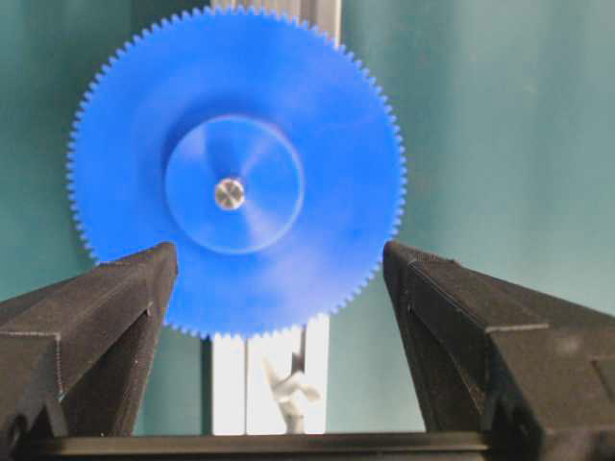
Q1. Tell me the distance between the camera and the spot at pixel x=524, y=303. Answer in a sentence.
A1. In this image, the depth of the spot at pixel x=524, y=303 is roughly 10.8 centimetres.

Q2. Given the spot at pixel x=435, y=190 and the shaft at x=228, y=193, return the one farther from the camera. Answer in a sentence. Answer skip if you can't see it.
A2. When the spot at pixel x=435, y=190 and the shaft at x=228, y=193 are compared by camera distance, the farther is the spot at pixel x=435, y=190.

Q3. Tell me whether the spot at pixel x=226, y=146 is closer to the camera than the spot at pixel x=143, y=337. (yes/no)
A3. no

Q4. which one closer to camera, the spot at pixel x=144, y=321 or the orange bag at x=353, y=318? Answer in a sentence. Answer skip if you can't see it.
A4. skip

Q5. At what distance from the camera does the large gear at x=235, y=173 appear? Answer in a sentence. Answer skip if you can't see it.
A5. Looking through the camera, the large gear at x=235, y=173 is about 27.0 centimetres away.

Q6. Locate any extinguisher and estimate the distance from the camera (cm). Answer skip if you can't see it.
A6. skip

